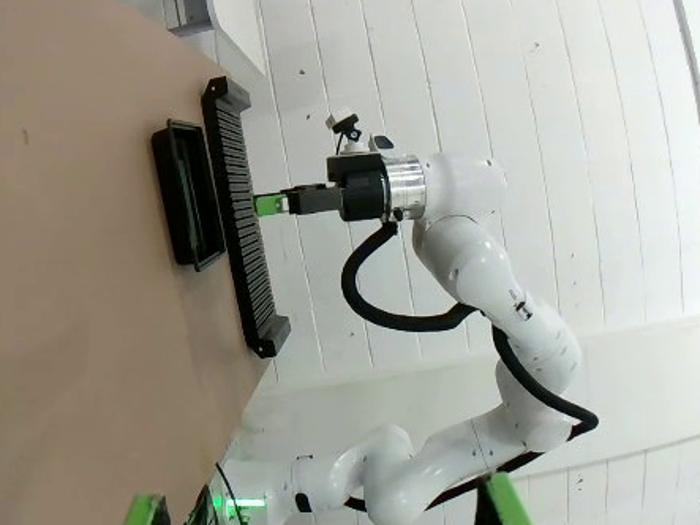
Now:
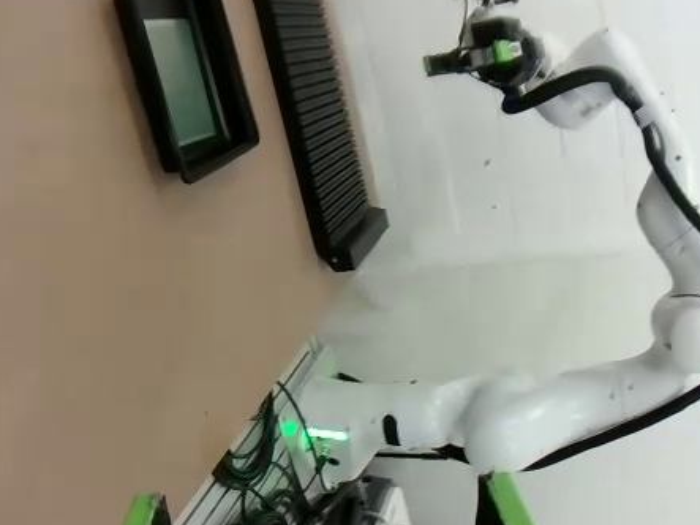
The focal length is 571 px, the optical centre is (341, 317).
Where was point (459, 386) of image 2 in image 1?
[352, 453]
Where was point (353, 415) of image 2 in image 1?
[268, 485]
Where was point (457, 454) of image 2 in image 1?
[359, 506]
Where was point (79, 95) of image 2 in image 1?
[142, 200]
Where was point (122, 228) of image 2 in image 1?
[161, 293]
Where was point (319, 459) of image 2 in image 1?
out of view
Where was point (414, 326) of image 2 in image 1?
[285, 446]
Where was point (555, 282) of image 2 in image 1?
[409, 396]
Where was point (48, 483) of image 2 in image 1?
[132, 450]
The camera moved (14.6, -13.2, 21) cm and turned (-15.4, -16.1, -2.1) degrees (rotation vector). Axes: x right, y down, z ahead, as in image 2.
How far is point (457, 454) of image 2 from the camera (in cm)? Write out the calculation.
Match in image 1: (359, 506)
Lens distortion: too large to triangulate
Estimated depth ~ 90.2 cm
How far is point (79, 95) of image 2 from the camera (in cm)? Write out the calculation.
Match in image 1: (142, 200)
Lens distortion: too large to triangulate
Estimated depth ~ 36.5 cm
